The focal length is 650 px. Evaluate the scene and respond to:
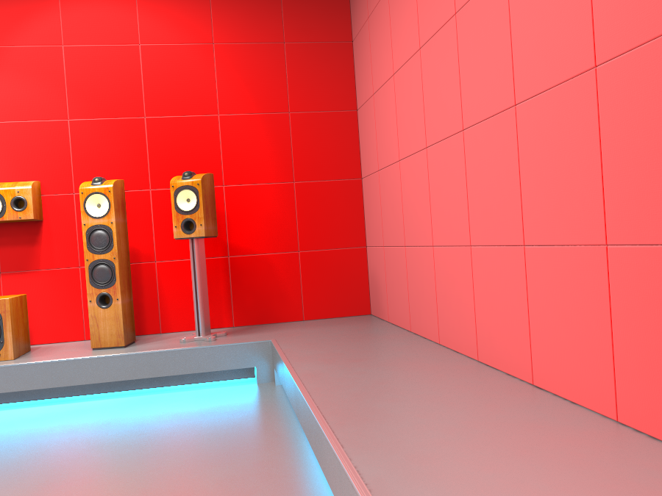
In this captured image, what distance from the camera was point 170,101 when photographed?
4538 mm

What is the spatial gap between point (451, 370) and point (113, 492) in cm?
135

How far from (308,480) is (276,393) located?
1357 millimetres

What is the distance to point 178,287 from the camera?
4546 mm

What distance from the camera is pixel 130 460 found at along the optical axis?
259 centimetres

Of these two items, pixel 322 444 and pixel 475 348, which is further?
pixel 475 348

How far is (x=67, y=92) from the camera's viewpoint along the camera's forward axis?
14.5 feet

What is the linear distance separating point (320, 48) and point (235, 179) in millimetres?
1136

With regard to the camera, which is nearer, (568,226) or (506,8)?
(568,226)

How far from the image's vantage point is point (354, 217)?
4.76 meters

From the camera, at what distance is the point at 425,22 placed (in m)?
3.18

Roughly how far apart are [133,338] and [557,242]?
2.92 metres

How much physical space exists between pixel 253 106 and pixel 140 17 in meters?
0.96

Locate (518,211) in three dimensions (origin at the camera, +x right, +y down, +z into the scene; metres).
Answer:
(0.67, -0.13, 2.34)

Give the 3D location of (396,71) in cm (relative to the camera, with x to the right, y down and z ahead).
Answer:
(37, -101, 373)

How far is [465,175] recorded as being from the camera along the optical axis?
2.81 meters

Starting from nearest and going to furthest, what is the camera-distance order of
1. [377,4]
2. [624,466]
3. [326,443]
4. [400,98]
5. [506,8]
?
[624,466]
[326,443]
[506,8]
[400,98]
[377,4]

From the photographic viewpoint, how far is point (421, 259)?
351cm

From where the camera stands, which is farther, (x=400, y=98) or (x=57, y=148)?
(x=57, y=148)

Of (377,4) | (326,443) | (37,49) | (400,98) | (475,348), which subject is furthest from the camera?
(37,49)

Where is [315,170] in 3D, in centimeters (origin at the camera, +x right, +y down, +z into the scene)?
(-11, -56, 471)

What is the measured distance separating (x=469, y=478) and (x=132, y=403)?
8.35ft

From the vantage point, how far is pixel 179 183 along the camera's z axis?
158 inches
